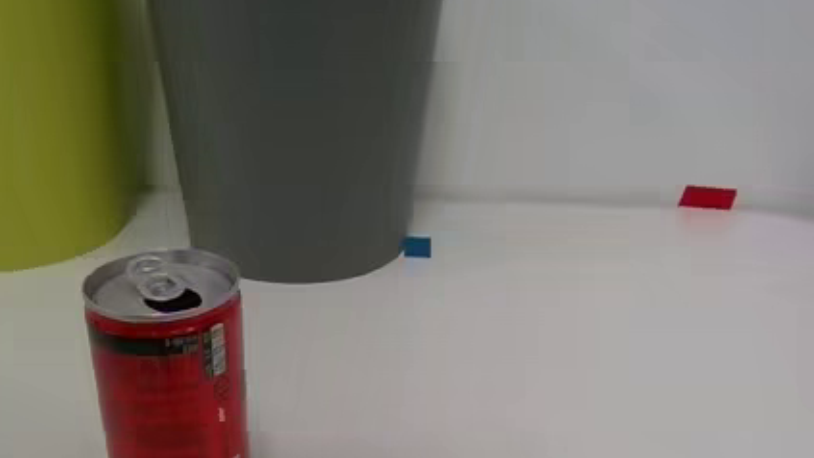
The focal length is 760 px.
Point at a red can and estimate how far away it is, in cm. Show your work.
Pixel: (168, 401)
Edge pixels: (98, 404), (244, 397)
Size in the image = sqrt((244 - 98)**2 + (404 - 397)**2) = 146 px
True size ~ 5.0 cm
Distance = focal length * true size / size in the image = 760 * 5.0 / 146 = 26.0 cm
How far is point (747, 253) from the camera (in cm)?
55.5
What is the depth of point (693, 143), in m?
0.614
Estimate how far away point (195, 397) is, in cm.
25.1
